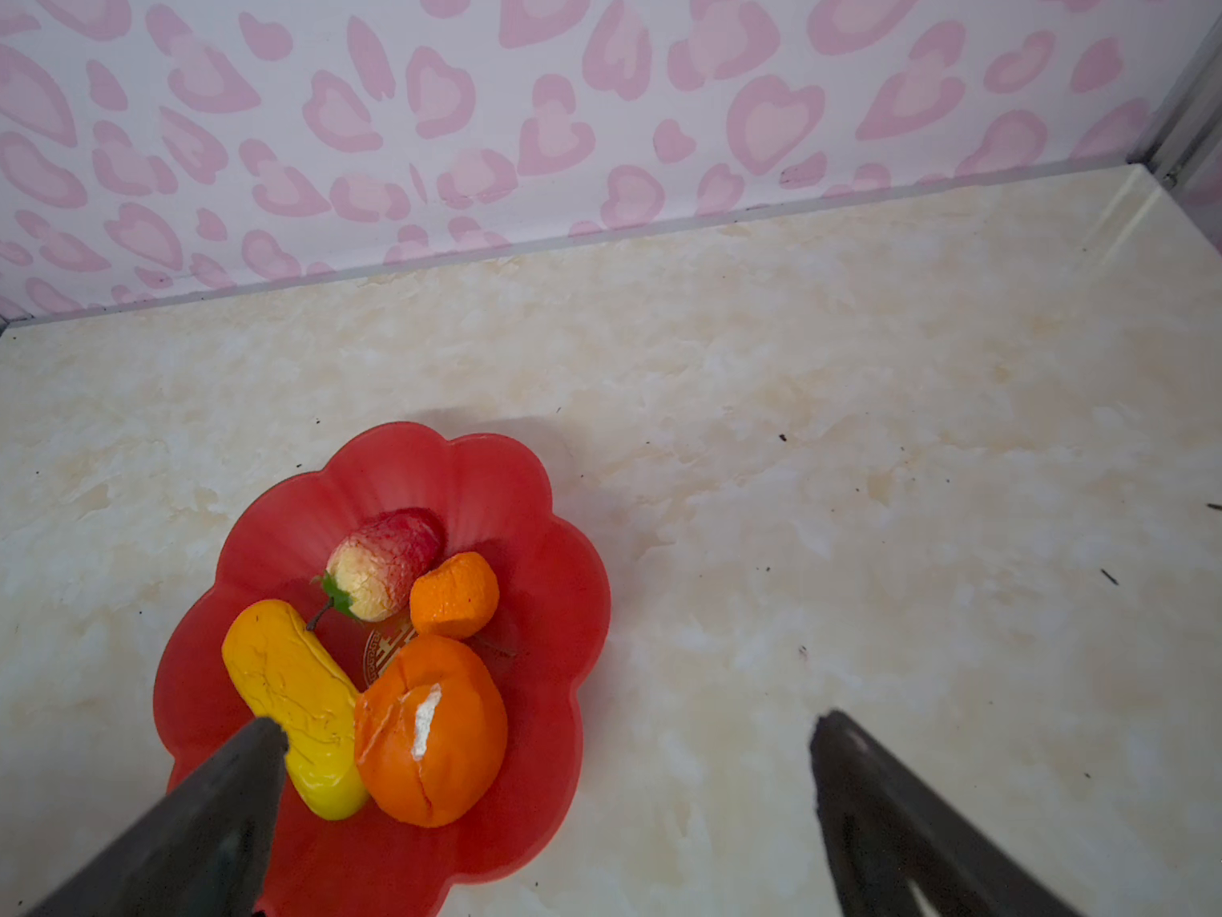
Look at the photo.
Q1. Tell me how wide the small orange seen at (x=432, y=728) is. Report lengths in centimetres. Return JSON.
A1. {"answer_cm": 7.1}

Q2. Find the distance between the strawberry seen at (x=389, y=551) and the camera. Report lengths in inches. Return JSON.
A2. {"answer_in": 12.6}

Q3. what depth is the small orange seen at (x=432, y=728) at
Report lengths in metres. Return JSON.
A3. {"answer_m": 0.243}

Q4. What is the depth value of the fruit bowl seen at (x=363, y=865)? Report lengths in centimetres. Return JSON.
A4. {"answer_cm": 25.6}

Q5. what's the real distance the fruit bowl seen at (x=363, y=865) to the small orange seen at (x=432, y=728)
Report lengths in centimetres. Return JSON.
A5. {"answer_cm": 7.7}

